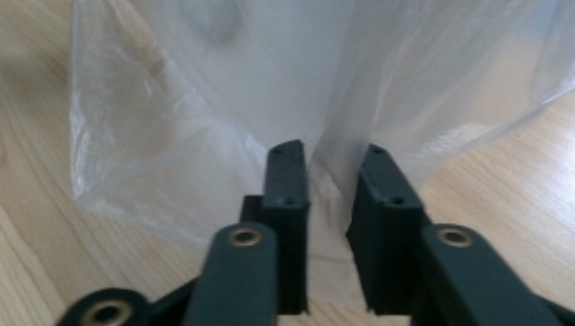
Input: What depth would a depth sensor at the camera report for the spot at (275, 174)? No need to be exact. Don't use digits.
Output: Nine centimetres
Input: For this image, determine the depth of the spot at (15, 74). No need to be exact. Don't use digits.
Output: Twenty-seven centimetres
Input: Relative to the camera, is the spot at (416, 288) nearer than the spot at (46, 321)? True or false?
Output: True
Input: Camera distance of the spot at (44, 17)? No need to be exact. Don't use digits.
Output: Thirty-three centimetres
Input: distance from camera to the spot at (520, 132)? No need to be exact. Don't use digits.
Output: Thirty centimetres
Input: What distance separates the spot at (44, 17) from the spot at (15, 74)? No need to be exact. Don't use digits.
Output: Nine centimetres
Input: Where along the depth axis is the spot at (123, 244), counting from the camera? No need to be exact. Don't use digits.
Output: Eighteen centimetres
